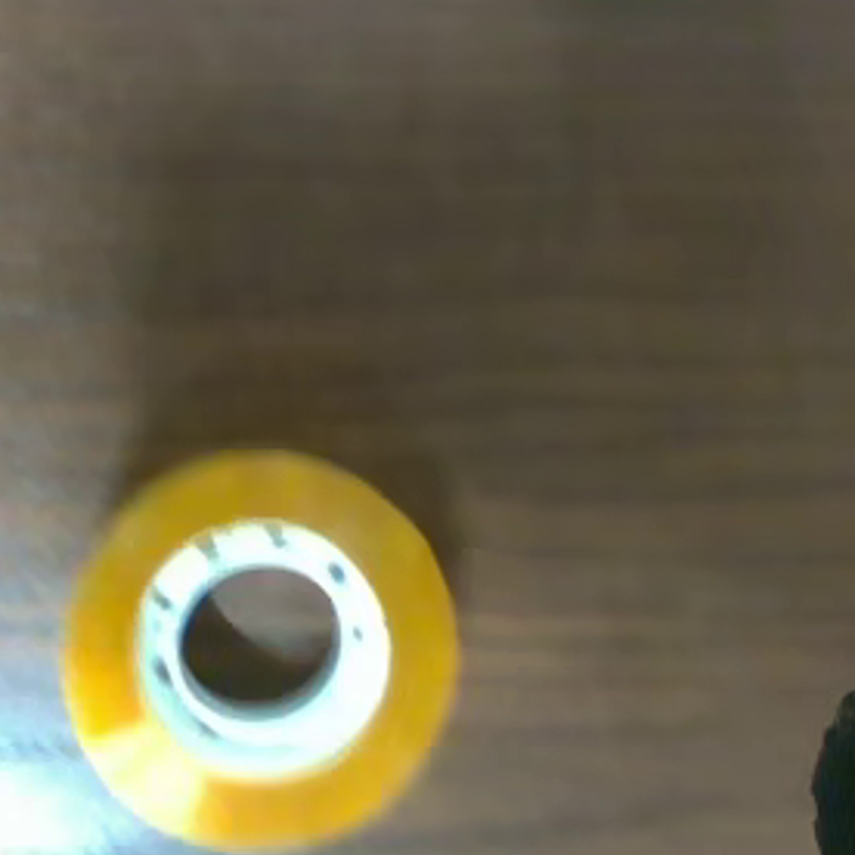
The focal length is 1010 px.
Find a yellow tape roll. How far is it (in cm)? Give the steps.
Location: (258, 779)
Endpoints: (187, 837), (334, 468)
Apparent size = √((334 - 187)² + (837 - 468)²) = 397 px
Physical size ≈ 5.6 cm
Distance from the camera = focal length × physical size / apparent size = 1010 × 5.6 / 397 = 14.2 cm
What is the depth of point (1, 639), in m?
0.16
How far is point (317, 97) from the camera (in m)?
0.16
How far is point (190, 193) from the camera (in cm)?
15.9
